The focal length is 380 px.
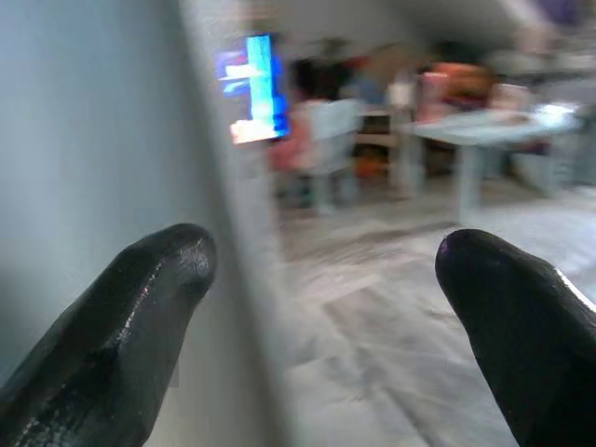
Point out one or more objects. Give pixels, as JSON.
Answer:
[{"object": "bright blue screen", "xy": [252, 86]}]

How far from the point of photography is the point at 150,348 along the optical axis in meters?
0.067

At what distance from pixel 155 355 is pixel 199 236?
0.031 m

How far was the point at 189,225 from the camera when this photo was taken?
0.095m

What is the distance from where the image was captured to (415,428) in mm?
945

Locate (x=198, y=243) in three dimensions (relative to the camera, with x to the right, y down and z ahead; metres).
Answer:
(-0.024, 0.005, 0.089)

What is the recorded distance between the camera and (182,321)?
0.082 meters

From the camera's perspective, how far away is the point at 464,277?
91 millimetres

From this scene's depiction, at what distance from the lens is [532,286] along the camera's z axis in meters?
0.070

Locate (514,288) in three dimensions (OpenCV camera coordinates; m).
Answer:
(0.042, 0.013, 0.074)

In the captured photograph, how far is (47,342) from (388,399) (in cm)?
105.8

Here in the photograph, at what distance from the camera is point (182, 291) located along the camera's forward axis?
8.1 centimetres

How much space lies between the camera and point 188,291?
8.4 cm
